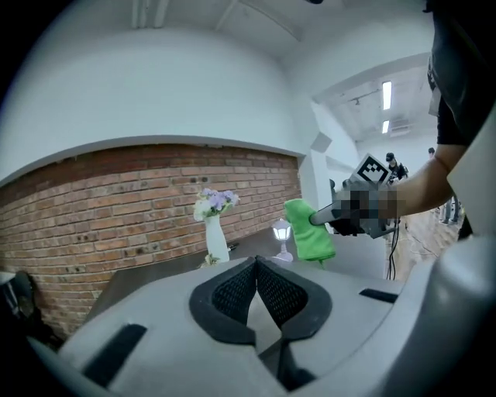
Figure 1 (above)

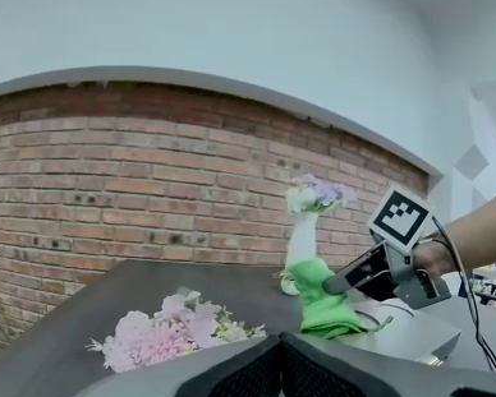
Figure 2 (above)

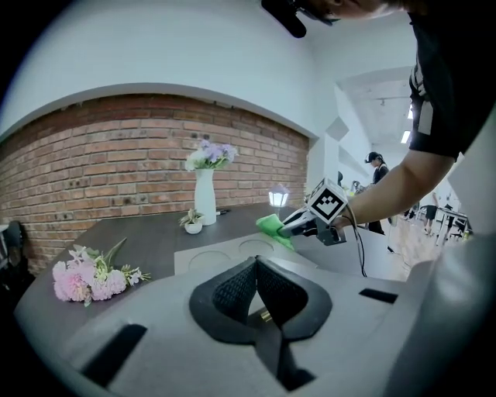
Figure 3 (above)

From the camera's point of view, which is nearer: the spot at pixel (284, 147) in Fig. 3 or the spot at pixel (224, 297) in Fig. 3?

the spot at pixel (224, 297) in Fig. 3

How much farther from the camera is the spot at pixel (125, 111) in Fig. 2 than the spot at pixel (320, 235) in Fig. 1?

47.7 centimeters

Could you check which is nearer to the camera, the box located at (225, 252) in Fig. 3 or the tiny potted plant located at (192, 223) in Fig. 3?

the box

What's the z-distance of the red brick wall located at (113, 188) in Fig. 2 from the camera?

67.6 centimeters

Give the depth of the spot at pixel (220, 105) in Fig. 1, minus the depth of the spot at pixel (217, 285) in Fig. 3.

58.4 centimeters

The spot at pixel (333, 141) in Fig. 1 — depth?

180.5 centimeters

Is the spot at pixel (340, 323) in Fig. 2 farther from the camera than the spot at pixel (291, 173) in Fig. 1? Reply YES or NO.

NO

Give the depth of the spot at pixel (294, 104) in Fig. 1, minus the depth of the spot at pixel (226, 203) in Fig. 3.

37.9 centimeters

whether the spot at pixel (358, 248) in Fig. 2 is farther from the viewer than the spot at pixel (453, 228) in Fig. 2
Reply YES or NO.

YES

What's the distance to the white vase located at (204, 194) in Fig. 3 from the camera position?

46.5 centimeters

